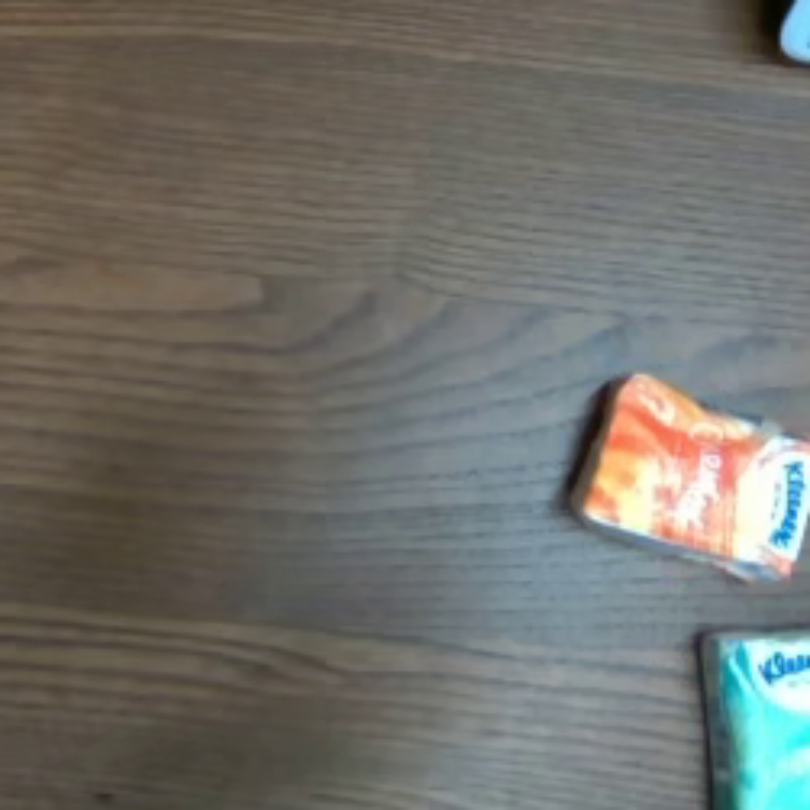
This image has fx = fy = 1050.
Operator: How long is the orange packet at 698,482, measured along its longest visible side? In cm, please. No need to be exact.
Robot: It measures roughly 7 centimetres.
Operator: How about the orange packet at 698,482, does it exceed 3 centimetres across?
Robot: Yep
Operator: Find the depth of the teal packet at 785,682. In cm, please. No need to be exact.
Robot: About 35 centimetres from the camera.
